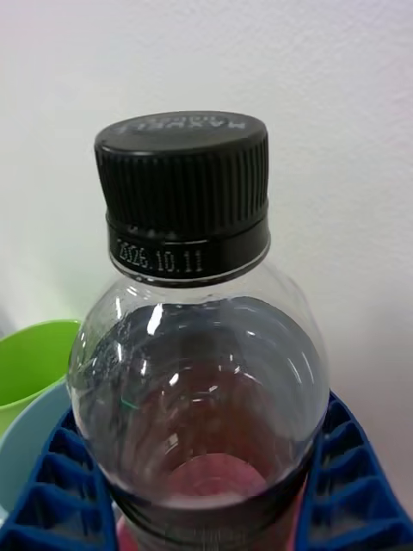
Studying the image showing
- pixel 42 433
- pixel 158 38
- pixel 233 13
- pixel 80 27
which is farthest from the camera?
pixel 42 433

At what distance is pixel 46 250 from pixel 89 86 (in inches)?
10.37

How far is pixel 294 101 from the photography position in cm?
16.4

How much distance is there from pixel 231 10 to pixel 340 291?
0.156 m

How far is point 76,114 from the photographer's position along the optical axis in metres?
0.270

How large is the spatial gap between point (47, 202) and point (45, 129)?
0.300ft

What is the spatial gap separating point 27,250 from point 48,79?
0.301 meters

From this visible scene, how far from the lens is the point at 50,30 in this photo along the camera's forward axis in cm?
24.5

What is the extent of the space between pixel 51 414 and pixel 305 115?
348 millimetres

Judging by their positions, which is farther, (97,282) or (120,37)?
(97,282)

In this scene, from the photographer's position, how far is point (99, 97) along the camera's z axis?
24.3 cm

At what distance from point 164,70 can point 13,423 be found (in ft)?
1.047

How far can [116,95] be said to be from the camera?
0.232 m

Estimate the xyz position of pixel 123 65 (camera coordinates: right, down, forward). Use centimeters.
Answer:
(-5.1, -13.7, 21.5)

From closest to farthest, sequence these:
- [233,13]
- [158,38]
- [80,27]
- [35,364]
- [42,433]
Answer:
[233,13], [158,38], [80,27], [42,433], [35,364]

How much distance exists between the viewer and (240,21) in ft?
0.530

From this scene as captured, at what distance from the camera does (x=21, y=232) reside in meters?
0.497

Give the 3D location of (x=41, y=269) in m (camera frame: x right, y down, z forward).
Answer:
(-0.243, -0.012, 0.507)

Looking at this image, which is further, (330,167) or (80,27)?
(80,27)

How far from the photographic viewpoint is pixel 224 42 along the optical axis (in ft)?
0.560

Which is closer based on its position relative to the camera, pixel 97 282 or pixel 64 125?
pixel 64 125

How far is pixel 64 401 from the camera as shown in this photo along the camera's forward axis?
1.153 ft

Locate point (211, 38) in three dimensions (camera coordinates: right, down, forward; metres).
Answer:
(0.004, -0.125, 0.174)
